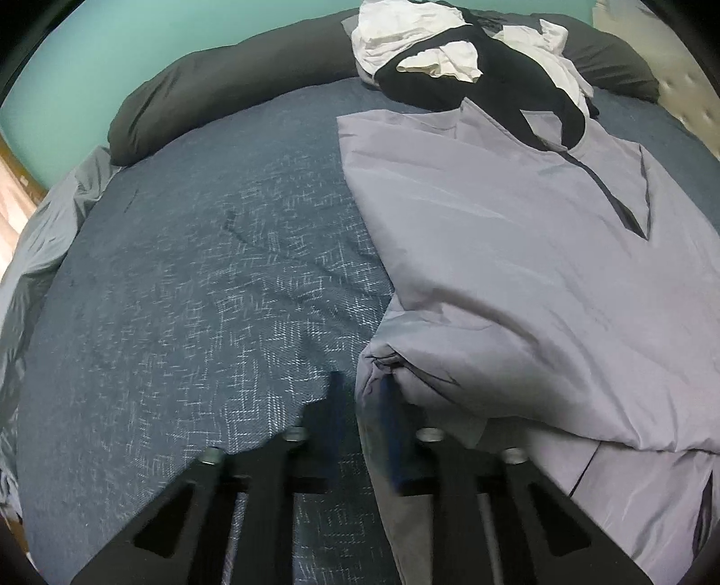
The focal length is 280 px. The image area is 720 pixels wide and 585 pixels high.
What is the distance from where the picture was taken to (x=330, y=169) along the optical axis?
0.256 m

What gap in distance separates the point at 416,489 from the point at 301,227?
20.2 cm

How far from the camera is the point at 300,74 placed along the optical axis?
0.429m

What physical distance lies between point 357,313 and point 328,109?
15.21 inches

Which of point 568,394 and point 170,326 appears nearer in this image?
point 568,394

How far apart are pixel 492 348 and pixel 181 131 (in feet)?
2.543

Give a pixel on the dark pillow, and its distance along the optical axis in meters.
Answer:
(216, 90), 0.425 meters

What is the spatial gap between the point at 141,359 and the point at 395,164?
0.256 metres

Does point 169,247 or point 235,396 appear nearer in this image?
point 235,396

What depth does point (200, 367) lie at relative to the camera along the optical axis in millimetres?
168

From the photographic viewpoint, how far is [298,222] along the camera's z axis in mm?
221

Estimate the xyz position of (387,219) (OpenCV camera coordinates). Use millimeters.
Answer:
(15, -46, 142)

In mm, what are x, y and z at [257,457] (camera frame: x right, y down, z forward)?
(-30, 44, 68)

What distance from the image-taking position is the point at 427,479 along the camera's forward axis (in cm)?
6.4

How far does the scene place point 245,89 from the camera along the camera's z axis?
1.432 ft

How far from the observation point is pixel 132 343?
19.5 cm

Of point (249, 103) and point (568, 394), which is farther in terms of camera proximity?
point (249, 103)

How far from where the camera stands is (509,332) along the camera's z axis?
10.1cm
